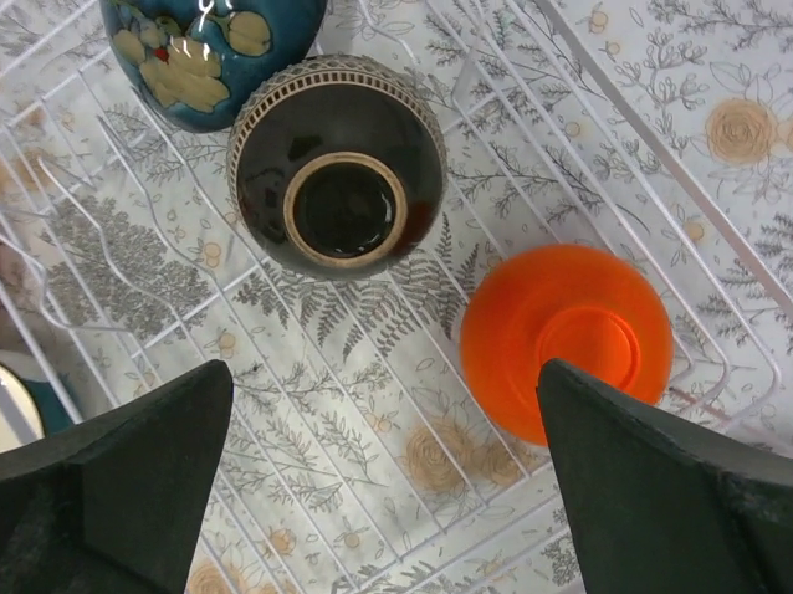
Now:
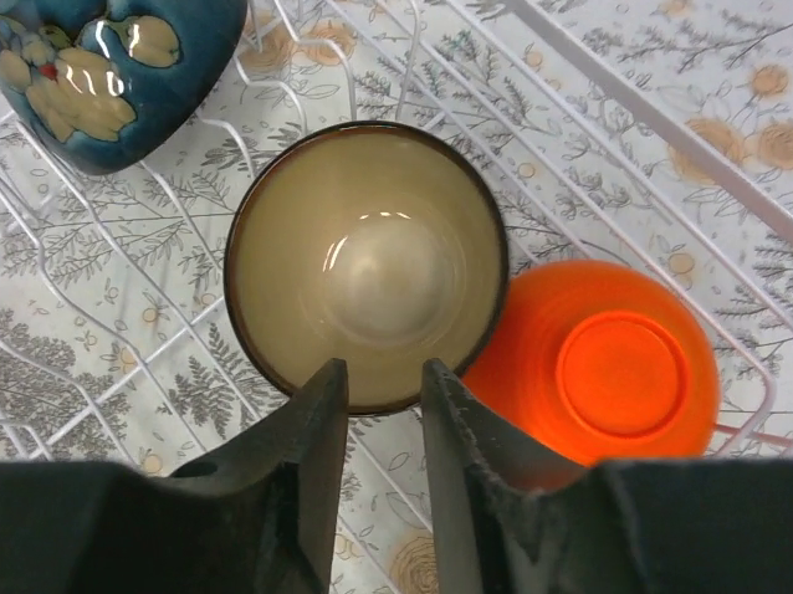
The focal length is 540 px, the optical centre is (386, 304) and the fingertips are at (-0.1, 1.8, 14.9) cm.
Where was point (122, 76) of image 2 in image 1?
[221, 62]
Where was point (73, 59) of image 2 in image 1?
[182, 45]
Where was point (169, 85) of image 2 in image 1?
[259, 70]
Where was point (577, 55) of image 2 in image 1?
[641, 19]
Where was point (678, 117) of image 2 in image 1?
[721, 95]
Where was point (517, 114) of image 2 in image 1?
[574, 73]
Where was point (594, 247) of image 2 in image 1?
[620, 208]
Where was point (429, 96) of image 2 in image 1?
[494, 45]
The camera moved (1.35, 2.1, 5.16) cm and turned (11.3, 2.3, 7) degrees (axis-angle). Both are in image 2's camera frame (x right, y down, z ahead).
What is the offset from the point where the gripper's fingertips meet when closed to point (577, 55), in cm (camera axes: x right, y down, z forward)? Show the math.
Same point in image 1: (641, 19)
Lens distortion: small
With the camera's turn undone = (641, 19) rotated by (-11.3, -2.3, -7) degrees = (569, 123)
Disparity in y = 123 − 55 = 68 px
Pixels from centre = 123 − 304 = -181 px
Depth = (focal length × move down − pixels from centre × move ahead) ÷ disparity = (540 × 2.1 − (-181) × 5.16) ÷ 68 = (1134 − (-933.96)) ÷ 68 = 2067.96 ÷ 68 = 30.4 cm
Right of the camera ≈ 10.8 cm
Down from the camera ≈ -14.1 cm
Offset = (right, down, depth) − fingertips = (10.8, -14.1, 30.4) − (-0.1, 1.8, 14.9) = (10.9, -15.9, 15.5) cm
Would closing now pinch that exact spot? no
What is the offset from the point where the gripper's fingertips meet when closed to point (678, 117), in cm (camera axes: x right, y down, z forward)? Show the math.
Same point in image 1: (721, 95)
Lens distortion: small
With the camera's turn undone = (721, 95) rotated by (-11.3, -2.3, -7) degrees = (654, 179)
Disparity in y = 179 − 117 = 62 px
Pixels from centre = 179 − 304 = -125 px
Depth = (focal length × move down − pixels from centre × move ahead) ÷ disparity = (540 × 2.1 − (-125) × 5.16) ÷ 62 = (1134 − (-645)) ÷ 62 = 1779 ÷ 62 = 28.7 cm
Right of the camera ≈ 15.7 cm
Down from the camera ≈ -10.1 cm
Offset = (right, down, depth) − fingertips = (15.7, -10.1, 28.7) − (-0.1, 1.8, 14.9) = (15.8, -11.9, 13.8) cm
Would closing now pinch that exact spot? no
